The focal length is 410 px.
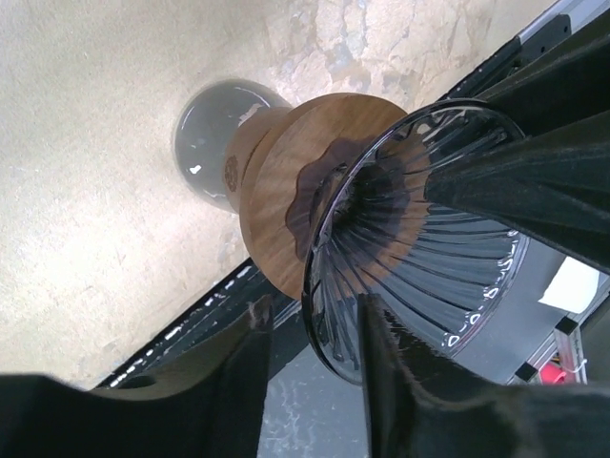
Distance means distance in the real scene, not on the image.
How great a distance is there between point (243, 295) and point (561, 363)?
2.190 feet

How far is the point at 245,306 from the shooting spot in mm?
353

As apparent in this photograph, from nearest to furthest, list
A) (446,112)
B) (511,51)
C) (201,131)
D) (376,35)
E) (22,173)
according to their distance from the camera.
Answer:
(446,112) → (22,173) → (201,131) → (376,35) → (511,51)

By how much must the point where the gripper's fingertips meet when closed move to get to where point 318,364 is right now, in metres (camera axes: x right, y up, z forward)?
(0.008, -0.112, 0.267)

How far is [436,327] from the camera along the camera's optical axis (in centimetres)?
17.8

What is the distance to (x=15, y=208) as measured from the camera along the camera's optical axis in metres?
0.254

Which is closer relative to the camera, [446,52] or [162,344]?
[162,344]

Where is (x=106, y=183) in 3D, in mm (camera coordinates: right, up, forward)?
(-125, 29, 272)

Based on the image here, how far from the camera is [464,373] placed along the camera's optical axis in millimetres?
76

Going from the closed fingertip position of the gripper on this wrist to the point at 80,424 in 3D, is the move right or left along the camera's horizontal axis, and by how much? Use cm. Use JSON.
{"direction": "left", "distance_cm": 3.1}

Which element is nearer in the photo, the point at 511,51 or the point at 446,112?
the point at 446,112

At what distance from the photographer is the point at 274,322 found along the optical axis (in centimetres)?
37.0

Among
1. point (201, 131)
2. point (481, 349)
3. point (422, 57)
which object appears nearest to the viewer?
point (201, 131)

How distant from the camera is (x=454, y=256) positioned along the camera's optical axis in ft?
0.595

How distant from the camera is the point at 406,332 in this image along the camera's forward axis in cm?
10.3

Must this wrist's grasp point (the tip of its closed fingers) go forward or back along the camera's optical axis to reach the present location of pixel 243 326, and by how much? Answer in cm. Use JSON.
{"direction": "back", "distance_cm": 3.5}

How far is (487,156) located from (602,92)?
43 millimetres

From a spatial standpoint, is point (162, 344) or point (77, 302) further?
point (162, 344)

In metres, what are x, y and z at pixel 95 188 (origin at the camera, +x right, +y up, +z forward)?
(-0.130, 0.025, 0.270)

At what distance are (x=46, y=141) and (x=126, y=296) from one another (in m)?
0.114

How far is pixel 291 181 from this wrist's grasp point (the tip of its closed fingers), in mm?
51

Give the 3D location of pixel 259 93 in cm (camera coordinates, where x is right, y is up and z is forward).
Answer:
(-3.1, 9.7, 29.7)

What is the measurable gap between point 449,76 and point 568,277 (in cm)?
41.1

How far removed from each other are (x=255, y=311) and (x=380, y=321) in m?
0.037

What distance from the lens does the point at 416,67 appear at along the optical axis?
35.3 cm

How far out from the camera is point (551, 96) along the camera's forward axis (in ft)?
0.432

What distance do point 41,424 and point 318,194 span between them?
14.0cm
